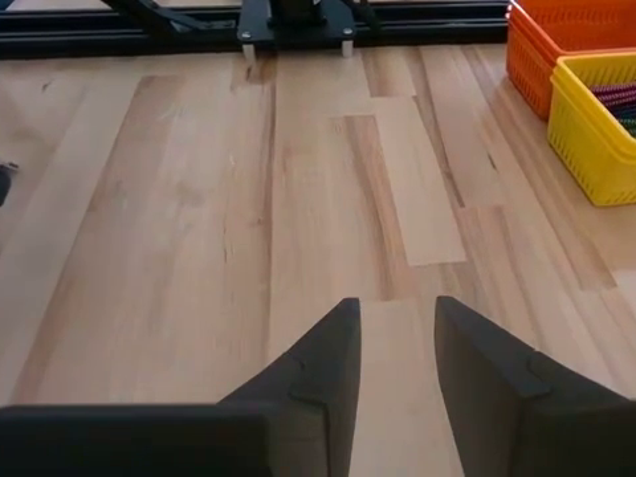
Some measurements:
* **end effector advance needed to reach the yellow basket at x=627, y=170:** 19.4 centimetres
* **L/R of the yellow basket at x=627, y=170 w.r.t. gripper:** right
